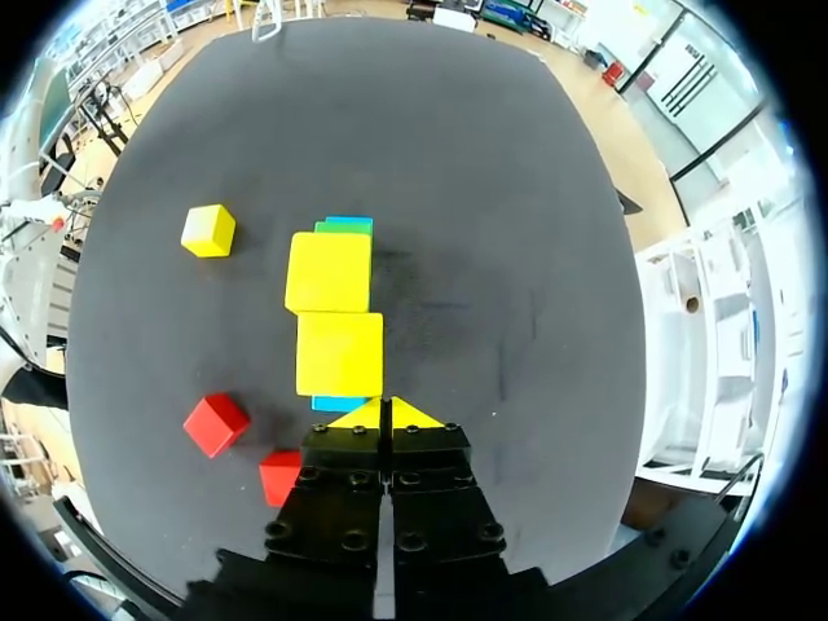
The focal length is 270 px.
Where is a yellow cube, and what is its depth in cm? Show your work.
Position in the image: (338, 343)
Edges: (296, 355), (382, 355)
Apparent size = 382 − 296 = 86 px
Physical size ≈ 3.0 cm
Distance from the camera = focal length × physical size / apparent size = 270 × 3.0 / 86 = 9.4 cm
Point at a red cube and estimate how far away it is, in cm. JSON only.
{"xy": [216, 421], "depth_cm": 12.7}
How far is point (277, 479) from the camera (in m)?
0.124
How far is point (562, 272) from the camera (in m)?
0.208
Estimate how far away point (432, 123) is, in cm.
23.0
